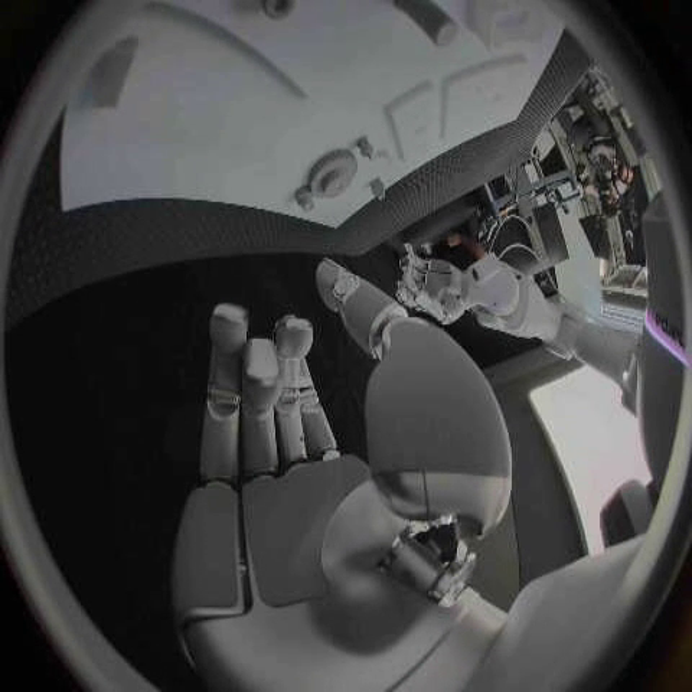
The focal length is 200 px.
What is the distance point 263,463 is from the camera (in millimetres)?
81

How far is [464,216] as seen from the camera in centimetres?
117.3

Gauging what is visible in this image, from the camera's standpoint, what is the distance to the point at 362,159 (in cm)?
19.8

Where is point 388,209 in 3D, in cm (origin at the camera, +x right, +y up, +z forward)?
(11.7, 26.2, 42.3)

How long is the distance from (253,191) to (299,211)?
0.093m

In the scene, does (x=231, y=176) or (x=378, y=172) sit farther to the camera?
(x=378, y=172)

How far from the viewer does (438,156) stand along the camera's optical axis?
0.823 ft

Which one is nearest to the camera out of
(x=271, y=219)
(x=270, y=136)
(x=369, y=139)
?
(x=270, y=136)

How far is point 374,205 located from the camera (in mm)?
363

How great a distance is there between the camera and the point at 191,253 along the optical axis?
7.35 inches

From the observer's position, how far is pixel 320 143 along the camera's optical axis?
5.83 inches

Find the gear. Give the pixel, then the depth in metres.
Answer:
(335, 173), 0.180 metres

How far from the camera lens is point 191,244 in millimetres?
173

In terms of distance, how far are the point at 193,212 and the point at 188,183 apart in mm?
38

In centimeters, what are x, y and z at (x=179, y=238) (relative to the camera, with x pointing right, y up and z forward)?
(-16.7, 8.9, 15.2)

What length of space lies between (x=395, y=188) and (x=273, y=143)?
0.278 metres

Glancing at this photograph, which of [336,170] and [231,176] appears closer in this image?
[231,176]

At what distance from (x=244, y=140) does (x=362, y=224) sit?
37.8cm
